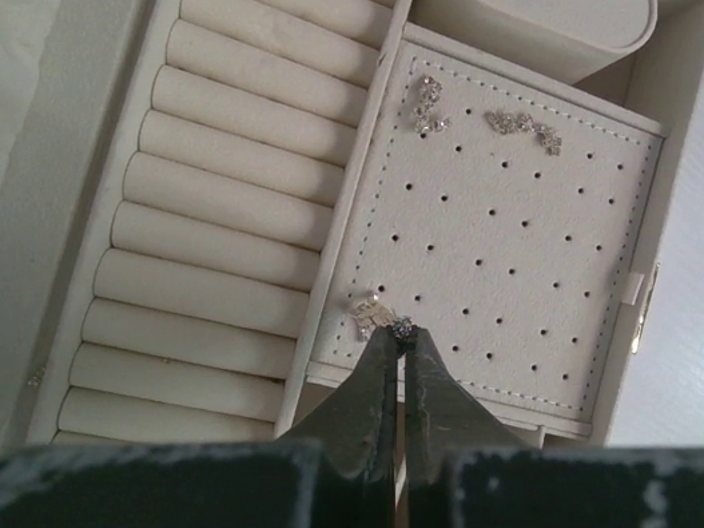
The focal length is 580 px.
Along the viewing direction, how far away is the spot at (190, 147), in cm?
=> 17.4 cm.
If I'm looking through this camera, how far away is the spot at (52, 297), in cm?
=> 15.6 cm.
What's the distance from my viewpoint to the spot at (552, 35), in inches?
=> 6.8 in.
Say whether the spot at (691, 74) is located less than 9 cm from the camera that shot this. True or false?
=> False.
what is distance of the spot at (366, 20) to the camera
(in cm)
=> 18.0 cm.
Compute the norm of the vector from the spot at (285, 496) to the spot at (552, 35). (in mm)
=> 177 mm.
